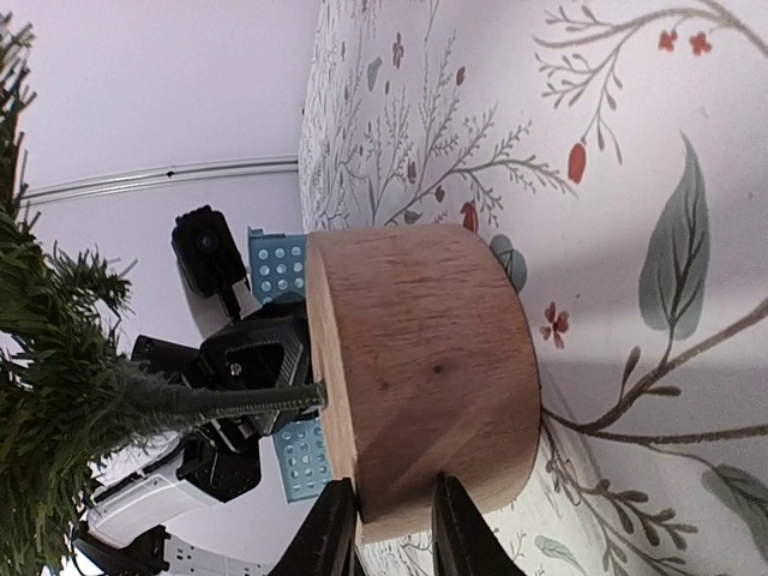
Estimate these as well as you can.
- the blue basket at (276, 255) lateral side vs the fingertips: left
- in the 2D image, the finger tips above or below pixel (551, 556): above
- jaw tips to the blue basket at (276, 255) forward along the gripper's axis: 28.6 centimeters
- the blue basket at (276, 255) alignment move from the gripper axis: 10.2 centimeters to the left, 4.5 centimeters down
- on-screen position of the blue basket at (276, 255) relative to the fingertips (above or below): above
